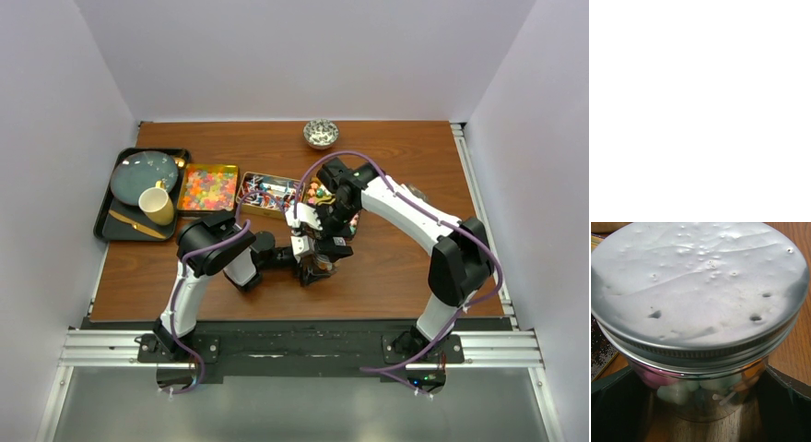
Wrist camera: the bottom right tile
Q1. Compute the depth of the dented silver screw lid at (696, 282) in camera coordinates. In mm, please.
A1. It's about 64 mm away.

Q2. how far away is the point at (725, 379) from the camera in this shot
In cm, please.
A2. Somewhere near 6.4 cm.

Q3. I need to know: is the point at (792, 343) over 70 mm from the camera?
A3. yes

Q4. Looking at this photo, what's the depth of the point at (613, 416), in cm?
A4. That's 7.0 cm.

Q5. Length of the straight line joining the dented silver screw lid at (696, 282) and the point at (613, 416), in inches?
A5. Approximately 2.4 in.

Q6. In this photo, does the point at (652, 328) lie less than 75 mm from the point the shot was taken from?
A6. yes

